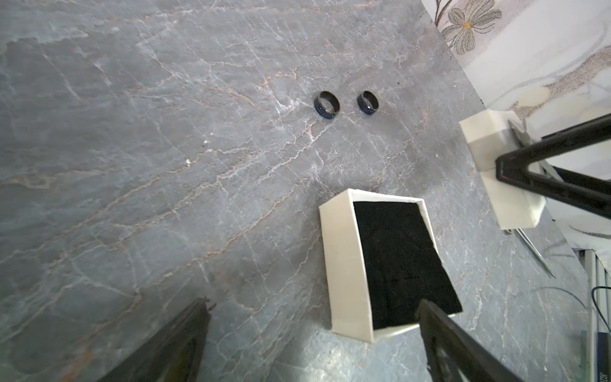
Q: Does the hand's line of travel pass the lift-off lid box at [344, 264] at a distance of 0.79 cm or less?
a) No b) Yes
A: a) No
